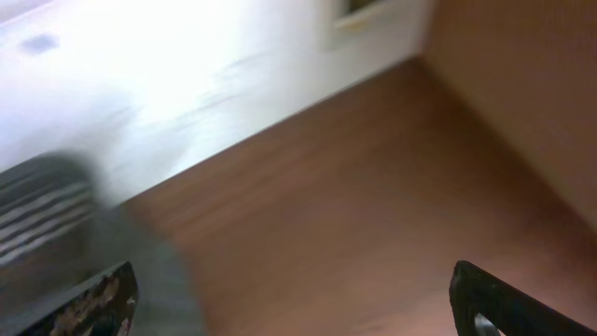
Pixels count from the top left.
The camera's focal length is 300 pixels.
What depth does the camera see point (x=126, y=284) at, in mm?
Answer: 89
Identify the one closer to the camera: point (x=444, y=63) or point (x=294, y=250).
Answer: point (x=294, y=250)
What's the distance to point (x=339, y=315) from the camera position, in mm?
Answer: 474
Find the distance between point (x=291, y=42) and the camera. [mm]
Answer: 475
How far is point (x=550, y=77) from where the picture was taken, in mm?
Answer: 445
distance camera point (x=131, y=207)
[mm]
Answer: 599
